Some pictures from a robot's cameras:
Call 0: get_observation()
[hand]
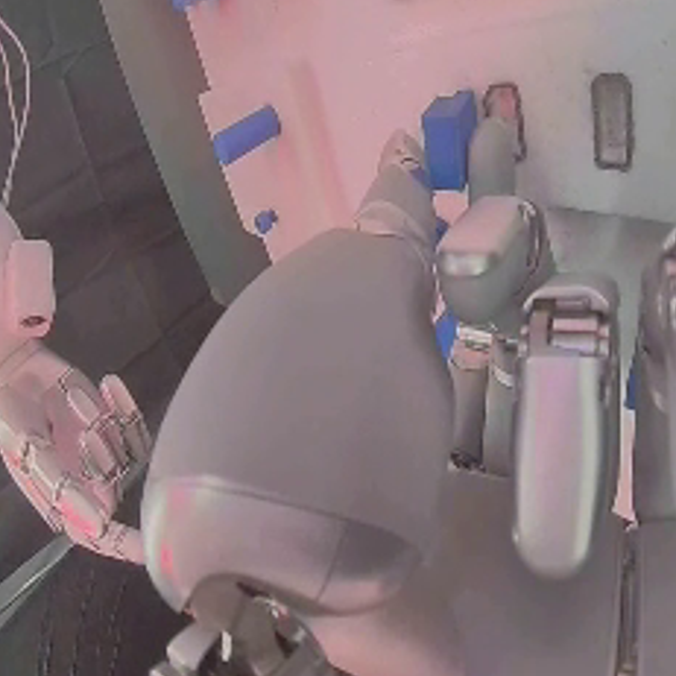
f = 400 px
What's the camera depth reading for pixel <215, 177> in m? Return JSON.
{"estimate_m": 0.411}

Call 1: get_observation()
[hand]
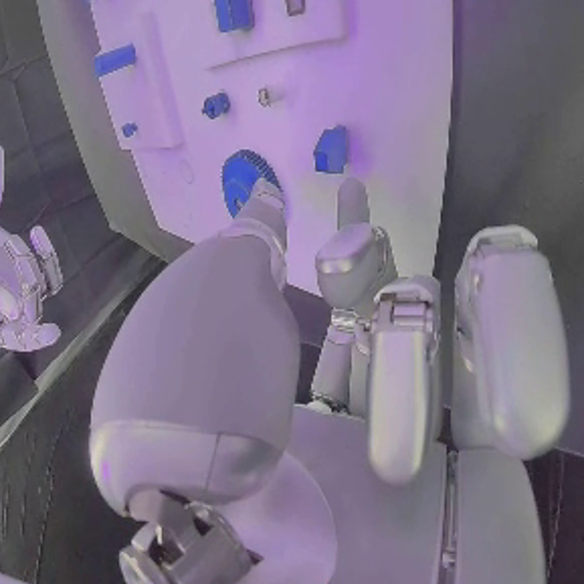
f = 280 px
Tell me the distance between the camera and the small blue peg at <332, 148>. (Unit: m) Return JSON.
{"estimate_m": 0.134}

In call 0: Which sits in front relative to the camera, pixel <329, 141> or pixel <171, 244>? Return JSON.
{"estimate": "pixel <329, 141>"}

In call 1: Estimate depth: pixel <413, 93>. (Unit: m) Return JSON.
{"estimate_m": 0.109}

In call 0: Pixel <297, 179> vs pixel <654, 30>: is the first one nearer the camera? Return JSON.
{"estimate": false}

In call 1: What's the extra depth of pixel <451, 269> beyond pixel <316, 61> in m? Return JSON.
{"estimate_m": 0.025}

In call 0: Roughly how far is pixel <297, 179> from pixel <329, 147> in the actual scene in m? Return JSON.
{"estimate_m": 0.033}

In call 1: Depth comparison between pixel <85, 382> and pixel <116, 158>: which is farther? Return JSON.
{"estimate": "pixel <85, 382>"}

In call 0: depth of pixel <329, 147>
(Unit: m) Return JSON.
{"estimate_m": 0.211}

